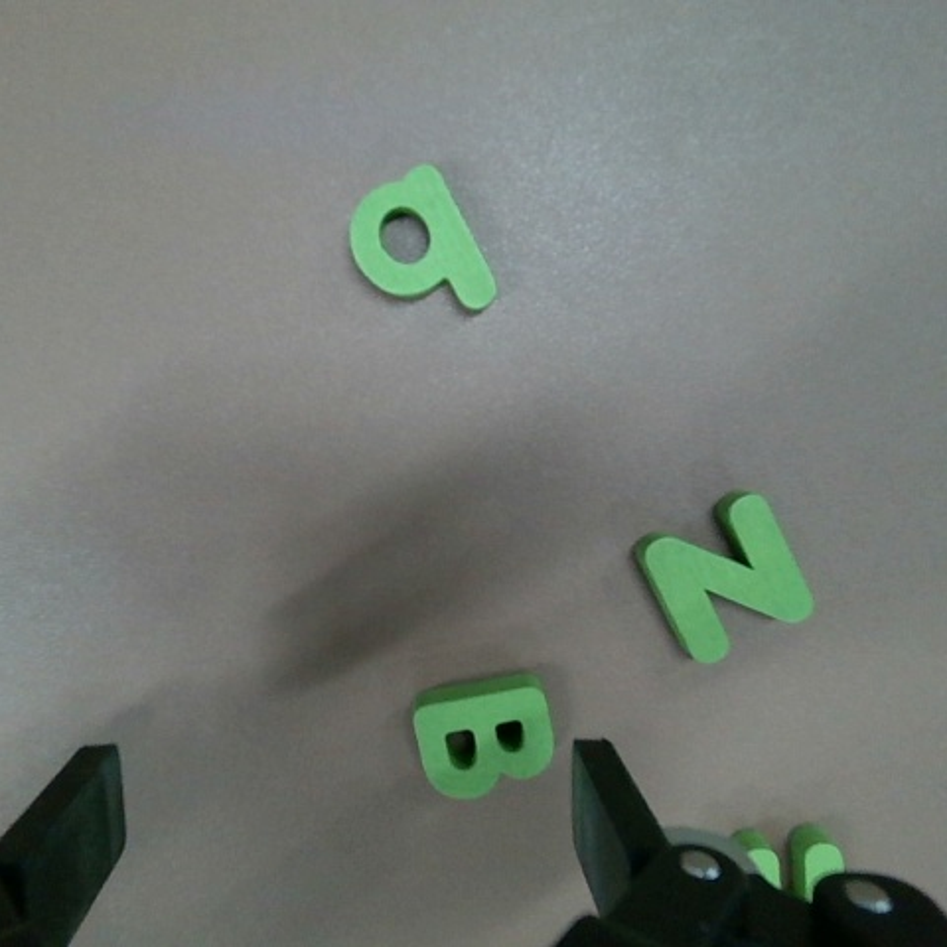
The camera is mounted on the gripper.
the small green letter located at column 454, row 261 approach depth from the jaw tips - 0.4 inches
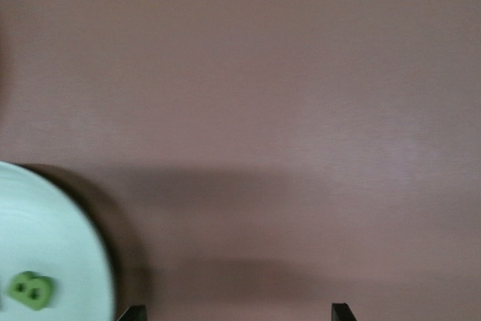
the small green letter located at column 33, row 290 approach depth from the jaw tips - 2.9 inches
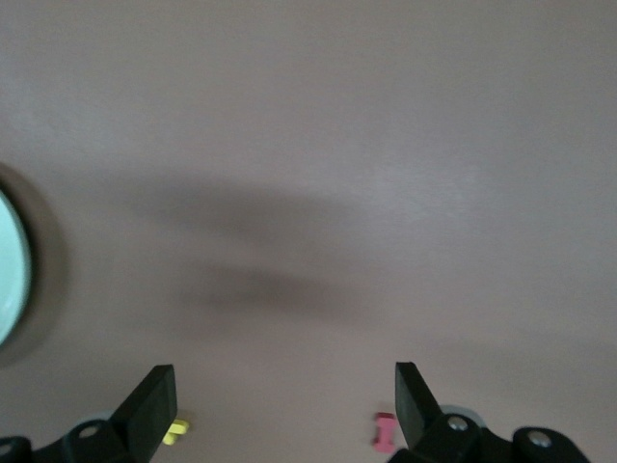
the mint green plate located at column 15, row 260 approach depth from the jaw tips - 6.2 inches
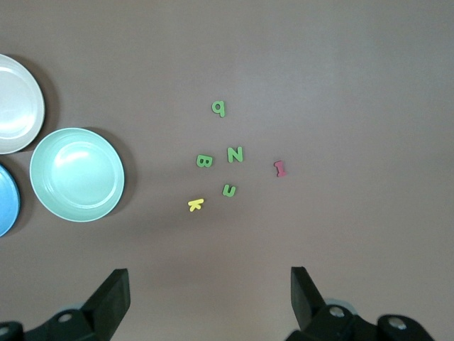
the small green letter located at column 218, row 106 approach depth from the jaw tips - 16.3 inches
